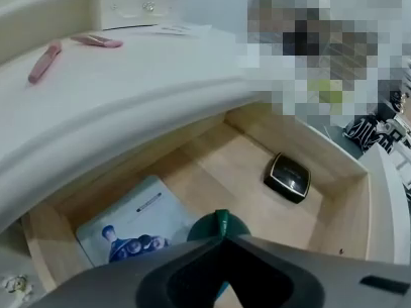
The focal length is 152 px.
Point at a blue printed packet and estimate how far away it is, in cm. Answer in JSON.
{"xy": [128, 225], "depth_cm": 14.1}
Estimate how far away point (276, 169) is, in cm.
22.1
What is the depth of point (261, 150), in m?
0.266
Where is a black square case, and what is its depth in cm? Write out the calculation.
Pixel: (287, 178)
Endpoints: (267, 164), (308, 191)
Size in the image = √((308 − 267)² + (191 − 164)²) = 49 px
Actual size ≈ 7.3 cm
Depth = focal length × actual size ÷ size in the image = 152 × 7.3 ÷ 49 = 22.6 cm
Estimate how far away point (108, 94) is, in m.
0.061
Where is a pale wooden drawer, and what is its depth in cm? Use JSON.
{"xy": [345, 203], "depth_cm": 18.8}
